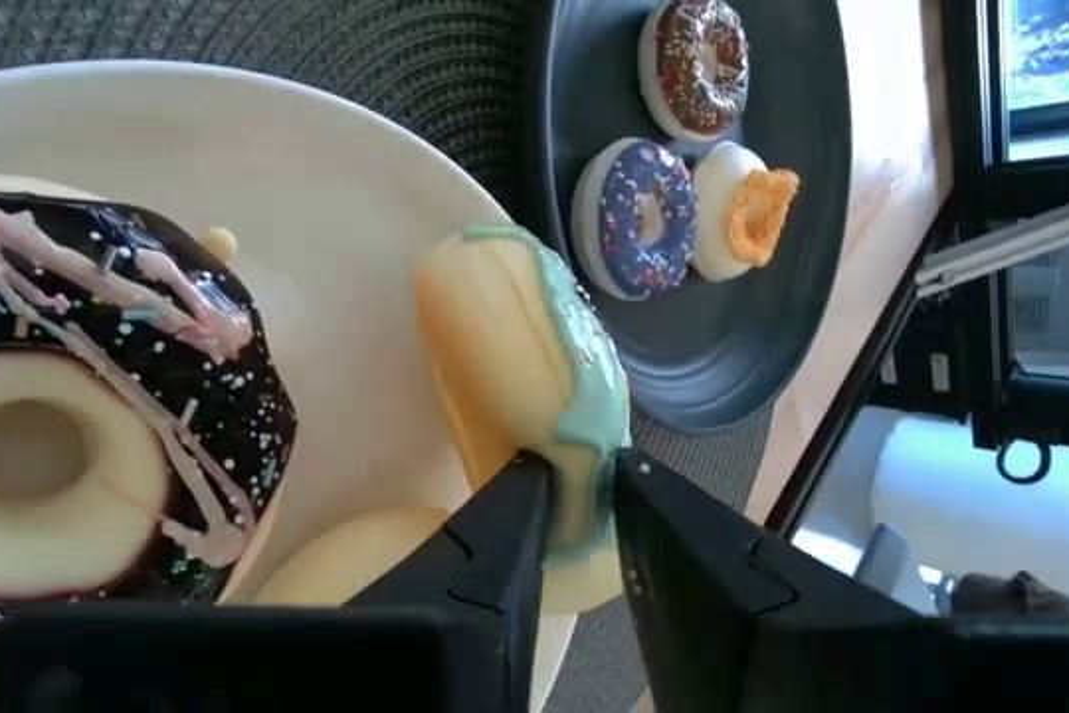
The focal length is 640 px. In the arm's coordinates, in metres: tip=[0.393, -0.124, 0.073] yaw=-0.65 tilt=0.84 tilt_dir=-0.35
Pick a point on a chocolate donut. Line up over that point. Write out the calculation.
Chocolate donut: at (40, 428)
Spot straight below the gripper: (348, 419)
Gap right in the picture ≈ -0.065 m
Gap up in the picture ≈ 0.012 m
Picture right, in the arm's axes = (cos(yaw), sin(yaw)) = (cos(-0.65), sin(-0.65)) = (0.796, -0.605)
Picture up, in the arm's axes = (-sin(yaw), cos(yaw)) = (0.605, 0.796)
Move = gap right × picture right + gap up × picture up = -0.065 × (0.796, -0.605) + 0.012 × (0.605, 0.796) = (-0.044, 0.049) m
Target = tip + move = (0.393, -0.124) + (-0.044, 0.049) = (0.349, -0.075) m
Distance to move = √((-0.044)² + 0.049²) = 0.066 m
Lined up before the move (within 0.02 m)? 0.066 ≥ 0.02, so no
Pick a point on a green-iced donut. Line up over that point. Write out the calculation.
Green-iced donut: at (535, 405)
Spot straight below the gripper: (348, 419)
Gap right in the picture ≈ -0.007 m (measured parallel to the ground, though from here the point appears right of the landing spot)
Gap up in the picture ≈ 0.013 m
Picture right, in the arm's axes = (cos(yaw), sin(yaw)) = (cos(-0.65), sin(-0.65)) = (0.796, -0.605)
Picture up, in the arm's axes = (-sin(yaw), cos(yaw)) = (0.605, 0.796)
Move = gap right × picture right + gap up × picture up = -0.007 × (0.796, -0.605) + 0.013 × (0.605, 0.796) = (0.002, 0.015) m
Target = tip + move = (0.393, -0.124) + (0.002, 0.015) = (0.395, -0.109) m
Distance to move = √(0.002² + 0.015²) = 0.015 m
Lined up before the move (within 0.02 m)? 0.015 < 0.02, so yes
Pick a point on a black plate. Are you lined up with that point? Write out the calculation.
Black plate: at (834, 179)
Spot straight below the gripper: (348, 419)
Gap right in the picture ≈ 0.226 m
Gap up in the picture ≈ 0.076 m
Picture right, in the arm's axes = (cos(yaw), sin(yaw)) = (cos(-0.65), sin(-0.65)) = (0.796, -0.605)
Picture up, in the arm's axes = (-sin(yaw), cos(yaw)) = (0.605, 0.796)
Move = gap right × picture right + gap up × picture up = 0.226 × (0.796, -0.605) + 0.076 × (0.605, 0.796) = (0.226, -0.076) m
Target = tip + move = (0.393, -0.124) + (0.226, -0.076) = (0.619, -0.200) m
Distance to move = √(0.226² + (-0.076)²) = 0.238 m
Lined up (within 0.02 m)? 0.238 ≥ 0.02, so no
